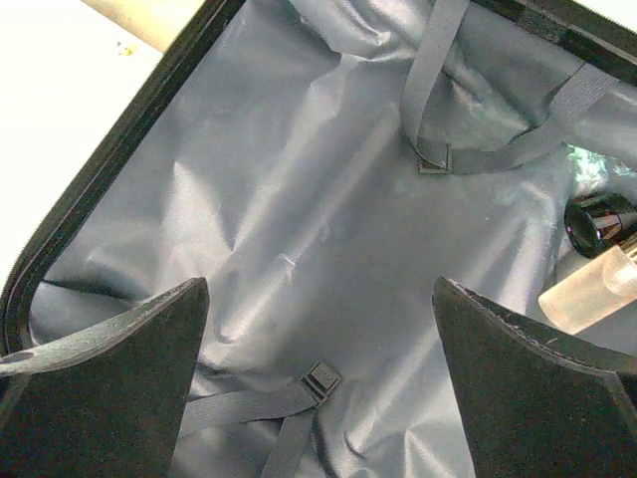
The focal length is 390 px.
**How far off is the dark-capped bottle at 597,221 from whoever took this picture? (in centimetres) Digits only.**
29

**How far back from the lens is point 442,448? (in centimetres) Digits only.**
31

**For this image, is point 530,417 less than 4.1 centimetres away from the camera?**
no

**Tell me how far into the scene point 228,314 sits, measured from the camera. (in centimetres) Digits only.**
34

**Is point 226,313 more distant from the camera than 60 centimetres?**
no

